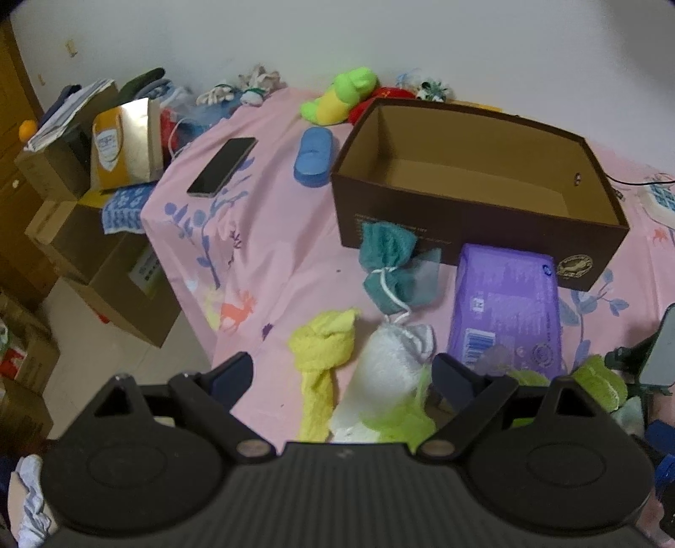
Taking the yellow cloth seen at <325, 358> as the reference, how far behind it is the blue case seen at <314, 155> in depth in cm? A rough figure will do. Say it as you would aloud.

twenty-one centimetres

What is the true 3D distance from the yellow cloth seen at <325, 358> to the open brown cardboard box seen at <476, 181> in cm? A rough figure will do. Say it as you would aloud.

thirty-six centimetres

what is distance of the open brown cardboard box seen at <476, 181> to the camera
Answer in cm. A rough figure will do. Say it as you would aloud.

forty-four centimetres

how far away is the purple soft pack seen at <506, 312> from the camera in this shot
Answer in cm. A rough figure will do. Say it as you would aloud.

twenty-five centimetres

Work out how far the black phone seen at <222, 167> is from the camera's viewpoint. Answer in cm. A rough figure will do. Say it as you would aloud.

fifty-four centimetres

From the camera, how far is the spot at pixel <519, 186> in cm? A rough figure will do. Say it as you would aloud.

forty-three centimetres

In this picture, how far from the camera is the green plush seen at <341, 98> in cm? A rough figure will do. Say it as you would aloud.

fifty-four centimetres

checking depth order, the spot at pixel <287, 102> or the spot at pixel <277, 404> nearer the camera?

the spot at pixel <277, 404>

